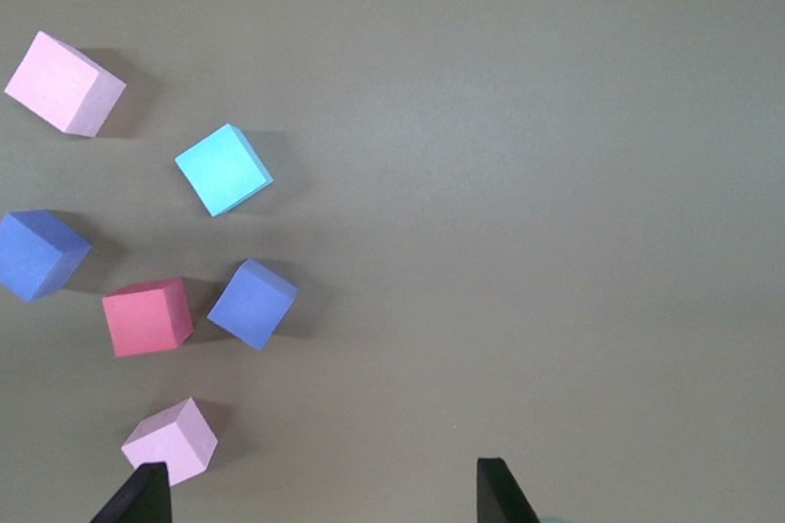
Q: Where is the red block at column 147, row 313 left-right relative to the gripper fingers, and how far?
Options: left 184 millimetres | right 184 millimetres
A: left 184 millimetres
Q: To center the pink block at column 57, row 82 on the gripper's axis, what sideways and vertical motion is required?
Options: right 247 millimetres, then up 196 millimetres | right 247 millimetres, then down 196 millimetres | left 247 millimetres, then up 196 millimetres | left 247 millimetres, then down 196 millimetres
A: left 247 millimetres, then up 196 millimetres
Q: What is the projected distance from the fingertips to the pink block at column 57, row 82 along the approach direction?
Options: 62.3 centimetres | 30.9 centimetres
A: 30.9 centimetres
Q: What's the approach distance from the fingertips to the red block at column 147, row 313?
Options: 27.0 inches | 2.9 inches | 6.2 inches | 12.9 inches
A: 12.9 inches
